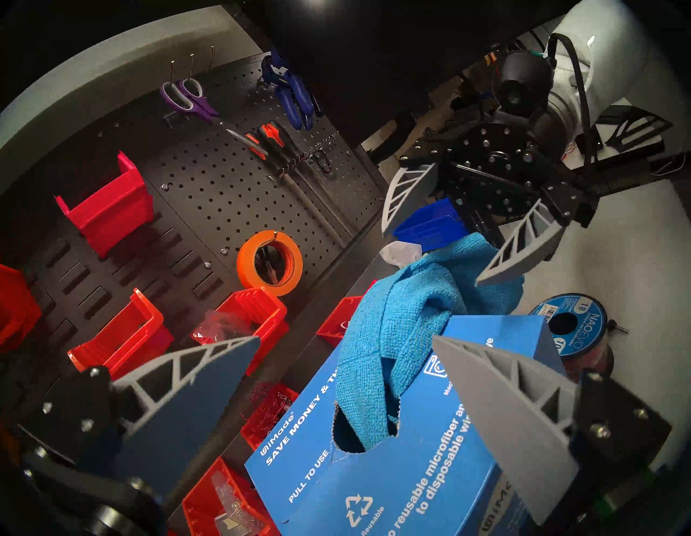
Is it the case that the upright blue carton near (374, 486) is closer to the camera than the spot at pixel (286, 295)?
Yes.

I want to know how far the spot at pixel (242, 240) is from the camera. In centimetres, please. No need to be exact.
Approximately 49 cm.

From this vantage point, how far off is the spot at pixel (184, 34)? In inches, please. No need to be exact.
Approximately 22 in.

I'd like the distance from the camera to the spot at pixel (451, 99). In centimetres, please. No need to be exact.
Approximately 136 cm.

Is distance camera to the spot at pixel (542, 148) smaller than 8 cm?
No.

